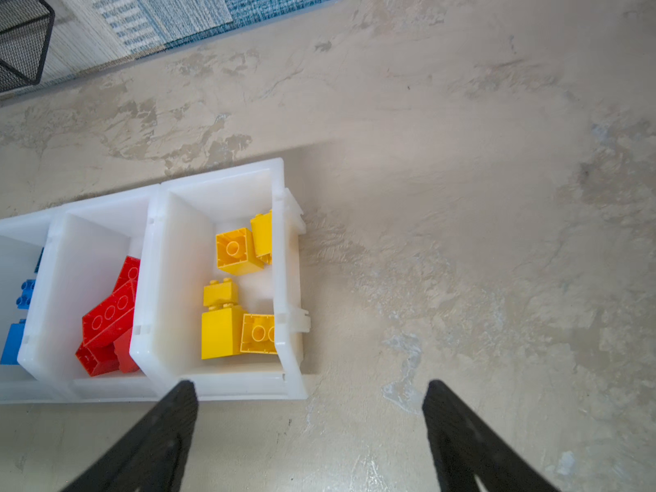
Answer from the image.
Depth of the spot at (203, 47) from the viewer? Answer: 0.413 m
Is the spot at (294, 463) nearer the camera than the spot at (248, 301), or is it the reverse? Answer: the spot at (294, 463)
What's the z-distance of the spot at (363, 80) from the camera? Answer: 0.333 m
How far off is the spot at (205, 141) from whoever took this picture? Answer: 0.358 m
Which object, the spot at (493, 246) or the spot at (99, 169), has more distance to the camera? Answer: the spot at (99, 169)
